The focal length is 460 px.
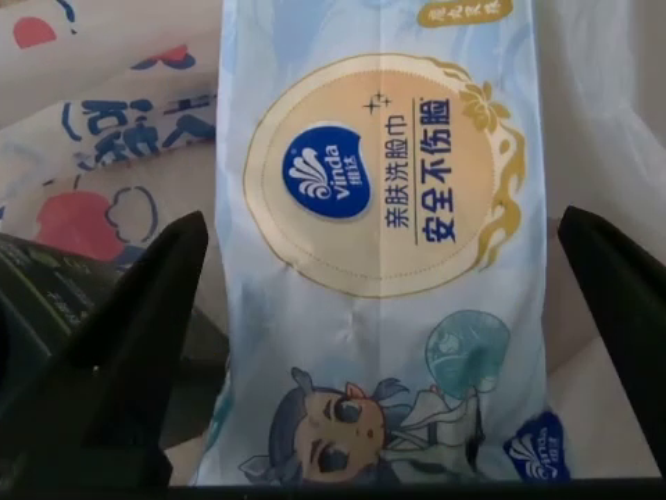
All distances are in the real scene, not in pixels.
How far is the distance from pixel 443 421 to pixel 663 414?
3.8cm

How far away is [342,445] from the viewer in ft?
0.291

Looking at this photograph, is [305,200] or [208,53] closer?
[305,200]

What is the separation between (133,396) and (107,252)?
140 mm

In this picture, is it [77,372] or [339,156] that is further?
[339,156]

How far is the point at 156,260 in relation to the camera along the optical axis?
3.75 inches

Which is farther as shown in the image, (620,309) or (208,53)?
(208,53)

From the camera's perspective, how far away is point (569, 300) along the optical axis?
163 mm

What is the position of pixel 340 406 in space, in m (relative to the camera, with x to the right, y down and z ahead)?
(0.001, 0.031, 0.089)

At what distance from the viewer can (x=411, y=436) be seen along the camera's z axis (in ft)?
0.286

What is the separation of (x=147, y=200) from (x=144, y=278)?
0.121 meters

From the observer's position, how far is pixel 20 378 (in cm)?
8.8

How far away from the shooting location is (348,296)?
0.090m

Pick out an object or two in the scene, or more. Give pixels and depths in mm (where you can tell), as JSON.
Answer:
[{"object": "tissue pack", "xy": [375, 320], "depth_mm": 89}, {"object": "bag", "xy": [71, 84]}]

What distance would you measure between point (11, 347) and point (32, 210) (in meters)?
0.137

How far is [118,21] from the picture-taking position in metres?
0.159

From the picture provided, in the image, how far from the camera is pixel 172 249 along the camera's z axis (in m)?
0.100

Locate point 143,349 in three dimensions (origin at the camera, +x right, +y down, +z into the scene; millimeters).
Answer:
(-33, 17, 79)
